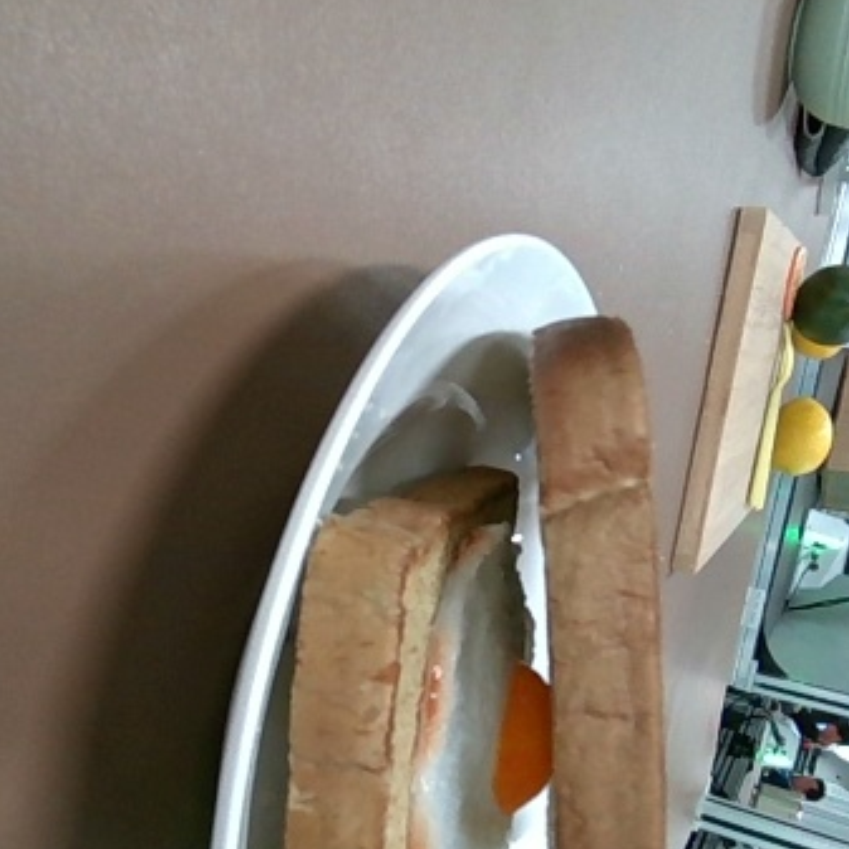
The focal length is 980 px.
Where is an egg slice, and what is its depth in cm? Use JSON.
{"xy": [477, 638], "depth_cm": 18.5}
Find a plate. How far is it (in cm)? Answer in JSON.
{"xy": [439, 399], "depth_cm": 19.6}
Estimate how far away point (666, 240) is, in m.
0.432
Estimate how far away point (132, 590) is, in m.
0.154
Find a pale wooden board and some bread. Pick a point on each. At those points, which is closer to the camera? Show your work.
Pale wooden board: pixel (764, 248), depth ≈ 62.6 cm
Bread: pixel (590, 399), depth ≈ 16.4 cm
Comparison: 16.4 < 62.6
Closer: bread
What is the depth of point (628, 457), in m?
0.161
